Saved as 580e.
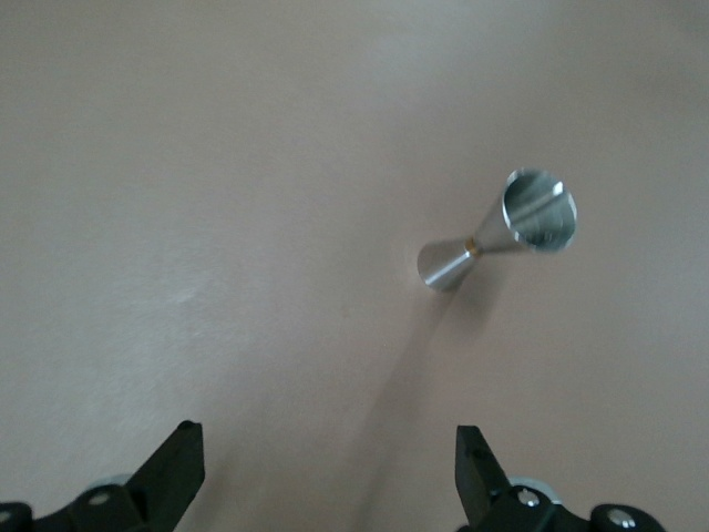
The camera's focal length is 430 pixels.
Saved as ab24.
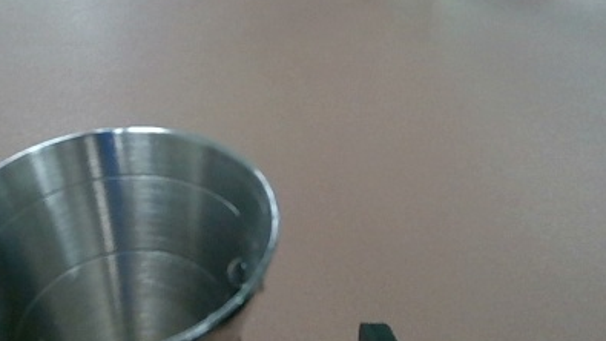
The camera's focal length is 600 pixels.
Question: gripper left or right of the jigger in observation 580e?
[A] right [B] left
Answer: [B]

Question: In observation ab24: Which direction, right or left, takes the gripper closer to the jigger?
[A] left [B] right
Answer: [A]

